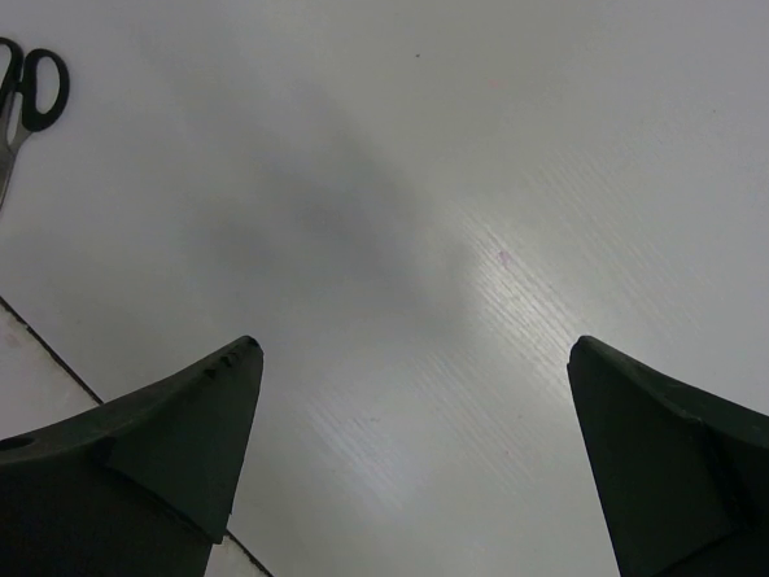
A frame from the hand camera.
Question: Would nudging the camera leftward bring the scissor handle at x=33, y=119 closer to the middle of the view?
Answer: yes

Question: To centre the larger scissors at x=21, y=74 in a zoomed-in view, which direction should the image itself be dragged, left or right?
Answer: right

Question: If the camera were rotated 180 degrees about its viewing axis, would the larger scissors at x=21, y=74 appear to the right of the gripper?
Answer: yes

